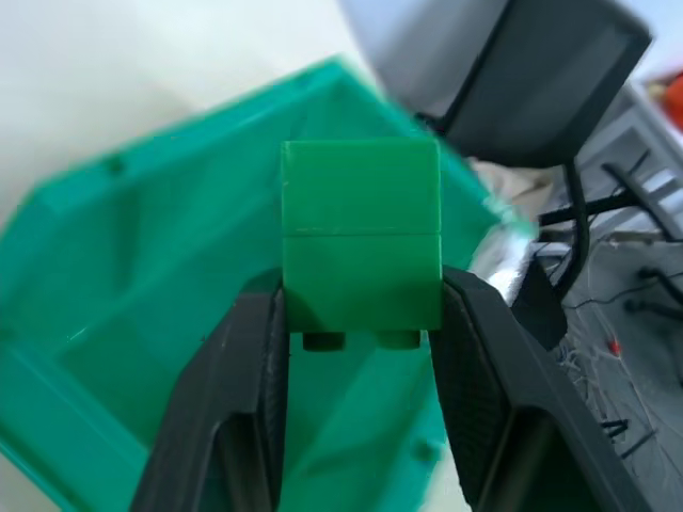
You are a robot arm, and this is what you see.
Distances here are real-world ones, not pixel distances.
est. distance the spot at pixel column 302, row 281 to the spot at pixel column 508, row 325	39 millimetres
green block position in the image	column 361, row 229
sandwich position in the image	not in this picture
